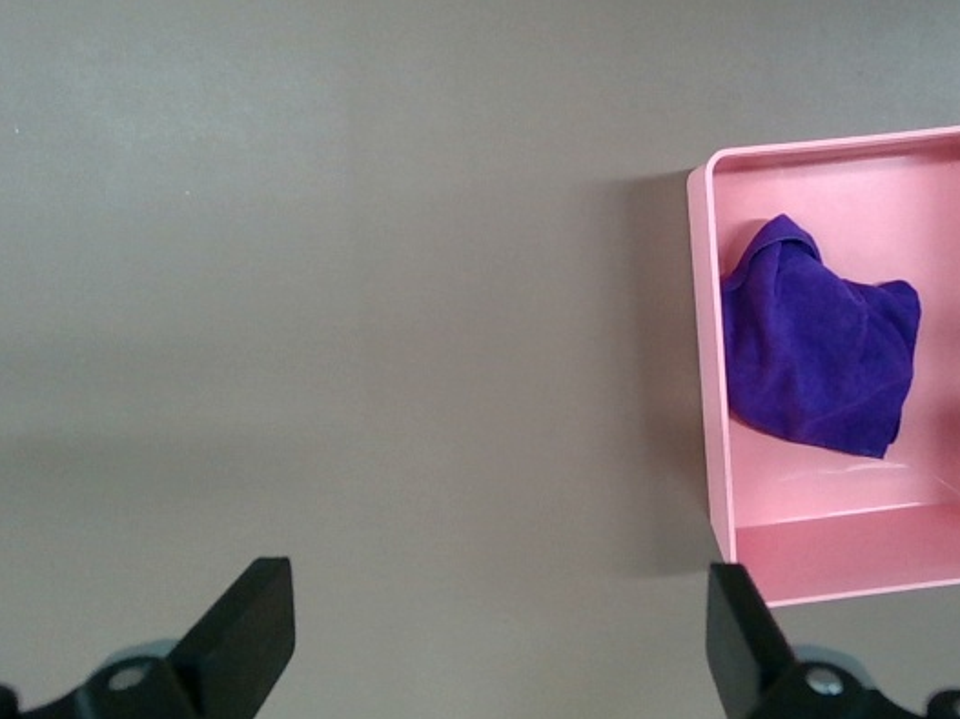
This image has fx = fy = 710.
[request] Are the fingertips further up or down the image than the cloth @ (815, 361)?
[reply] down
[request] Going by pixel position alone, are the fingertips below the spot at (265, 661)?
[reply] no
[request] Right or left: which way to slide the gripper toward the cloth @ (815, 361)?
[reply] right
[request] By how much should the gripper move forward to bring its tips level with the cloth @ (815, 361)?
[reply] 37.3 centimeters
